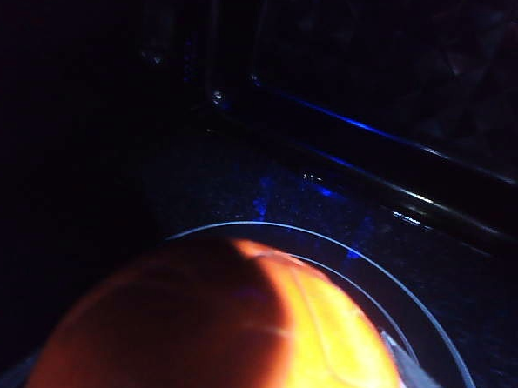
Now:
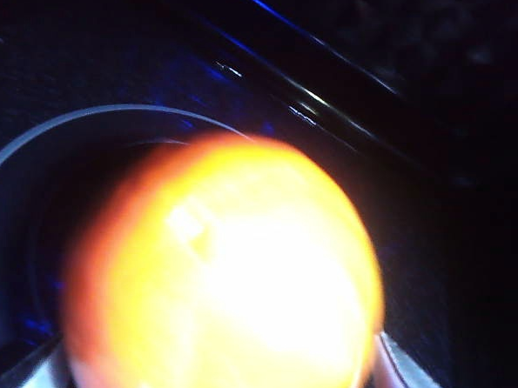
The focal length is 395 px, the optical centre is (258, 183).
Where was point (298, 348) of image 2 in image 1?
out of view
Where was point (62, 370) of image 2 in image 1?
on the gripper
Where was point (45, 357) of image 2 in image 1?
on the gripper
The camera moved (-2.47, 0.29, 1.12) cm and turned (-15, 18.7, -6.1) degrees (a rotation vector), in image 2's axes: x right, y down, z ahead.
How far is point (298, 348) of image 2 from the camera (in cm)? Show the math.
Match in image 1: out of view, so can't triangulate
Estimated depth ≈ 8.5 cm
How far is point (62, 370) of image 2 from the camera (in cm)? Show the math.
Match in image 1: it moves with the camera, so can't triangulate
Estimated depth ≈ 8.4 cm
